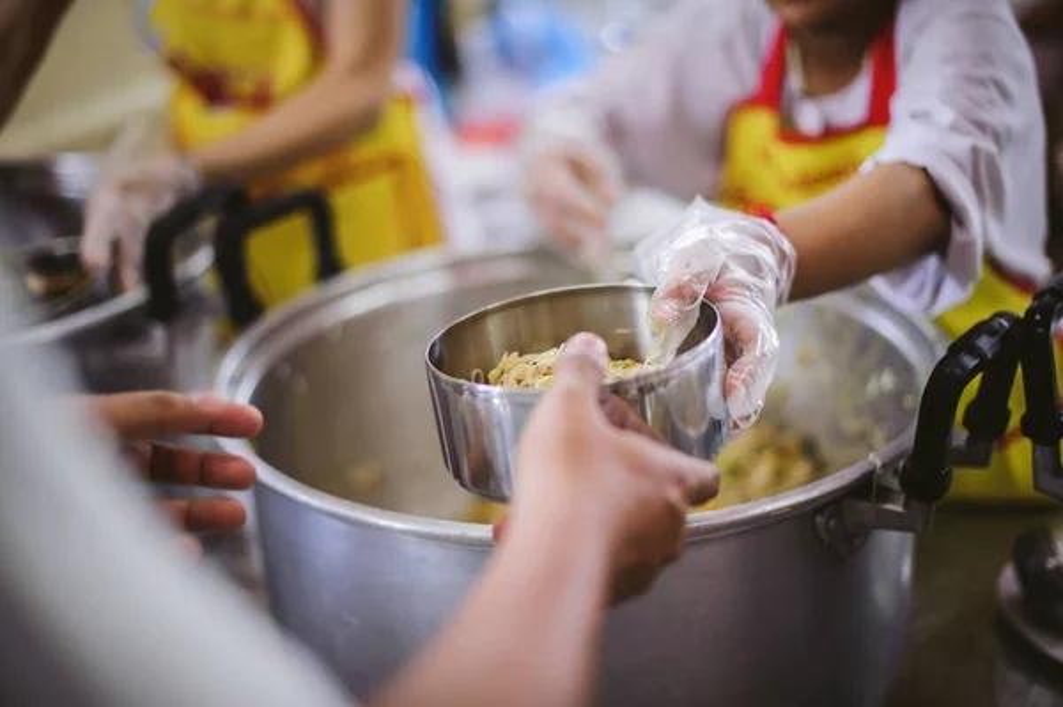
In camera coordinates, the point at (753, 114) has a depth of 1.20 m.
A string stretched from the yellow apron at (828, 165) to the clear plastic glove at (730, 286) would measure 0.27 m.
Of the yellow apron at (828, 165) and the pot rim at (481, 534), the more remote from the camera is the yellow apron.
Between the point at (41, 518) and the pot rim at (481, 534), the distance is 0.30 m.
